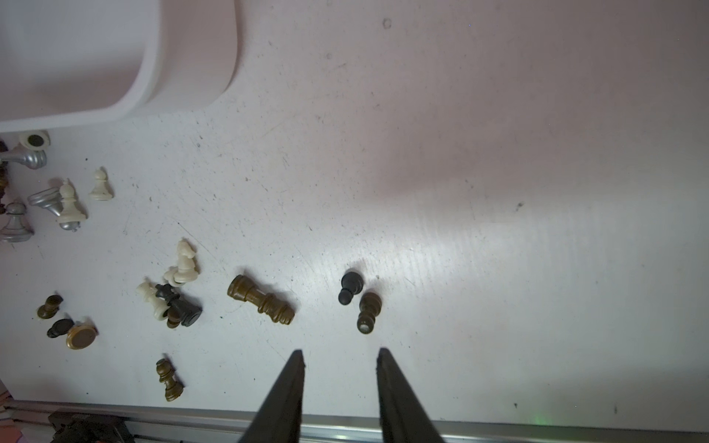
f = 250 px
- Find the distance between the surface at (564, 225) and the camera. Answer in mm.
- Approx. 133 mm
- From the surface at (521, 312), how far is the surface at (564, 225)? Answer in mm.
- Approx. 55 mm
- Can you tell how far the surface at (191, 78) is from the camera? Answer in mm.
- Approx. 138 mm
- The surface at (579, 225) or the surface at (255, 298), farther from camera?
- The surface at (255, 298)
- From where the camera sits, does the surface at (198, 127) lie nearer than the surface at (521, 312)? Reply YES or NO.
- NO
